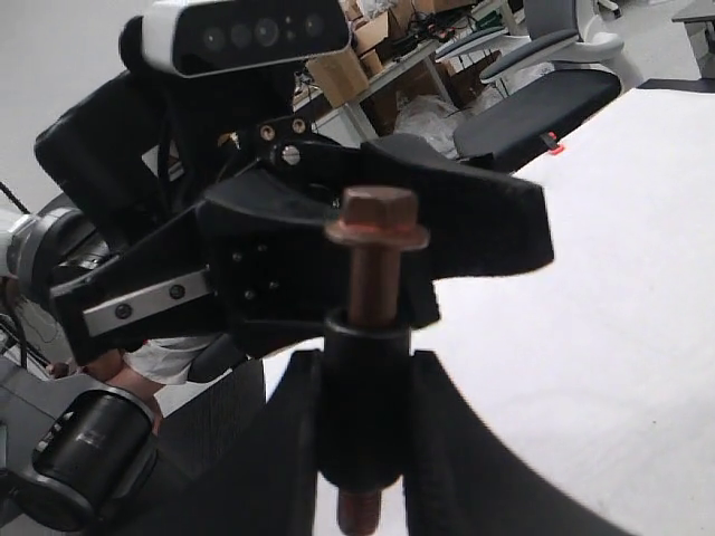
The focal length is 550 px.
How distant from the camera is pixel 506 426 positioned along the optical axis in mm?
394

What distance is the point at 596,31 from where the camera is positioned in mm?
1381

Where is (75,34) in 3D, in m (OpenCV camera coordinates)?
(-1.152, -0.835, 2.206)

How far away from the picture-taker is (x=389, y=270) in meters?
0.10

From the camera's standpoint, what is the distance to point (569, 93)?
4.547ft

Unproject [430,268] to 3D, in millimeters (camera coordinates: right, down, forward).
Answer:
(17, 6, 141)

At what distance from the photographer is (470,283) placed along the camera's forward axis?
56.2 centimetres

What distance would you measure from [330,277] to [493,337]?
0.36 metres

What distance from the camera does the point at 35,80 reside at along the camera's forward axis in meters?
2.23

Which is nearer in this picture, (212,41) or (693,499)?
(212,41)

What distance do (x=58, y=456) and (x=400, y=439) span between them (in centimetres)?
39.5

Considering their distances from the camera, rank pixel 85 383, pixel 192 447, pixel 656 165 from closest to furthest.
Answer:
pixel 85 383 < pixel 656 165 < pixel 192 447

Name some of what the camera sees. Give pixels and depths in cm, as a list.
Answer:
- rusty bolt [378, 223]: 9.9 cm
- black sleeve [363, 391]: 10.5 cm

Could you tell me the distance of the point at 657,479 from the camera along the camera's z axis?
307 millimetres

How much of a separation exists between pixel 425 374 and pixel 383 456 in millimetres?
18

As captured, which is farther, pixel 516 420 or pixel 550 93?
pixel 550 93

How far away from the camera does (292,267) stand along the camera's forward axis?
0.15 m
